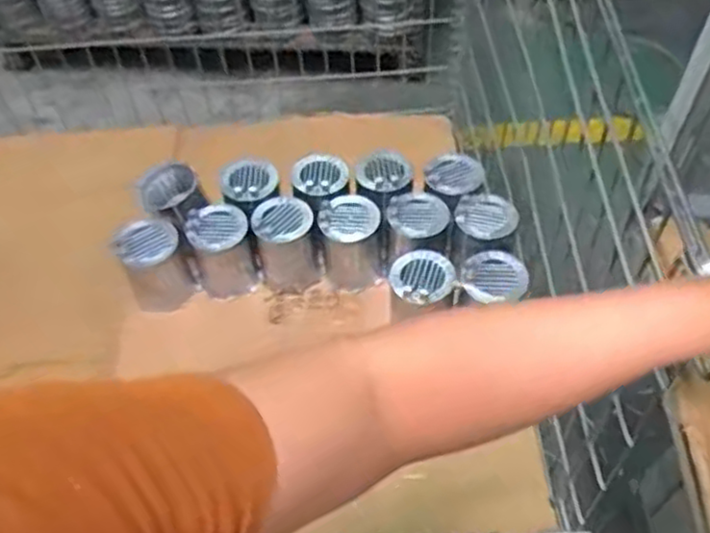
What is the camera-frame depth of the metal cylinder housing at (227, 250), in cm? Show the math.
Opposite edges: (211, 204), (231, 297)
Physical size across the line of sight ≈ 14.3 cm
Size in the image = √((231 - 211)² + (297 - 204)²) = 95 px
Focal length ≈ 710 px
Depth = focal length · physical size / size in the image = 710 · 14.3 / 95 = 106.9 cm
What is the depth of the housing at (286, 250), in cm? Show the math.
Opposite edges: (276, 197), (300, 292)
Physical size across the line of sight ≈ 15.0 cm
Size in the image = √((300 - 276)² + (292 - 197)²) = 98 px
Depth = focal length · physical size / size in the image = 710 · 15.0 / 98 = 108.7 cm
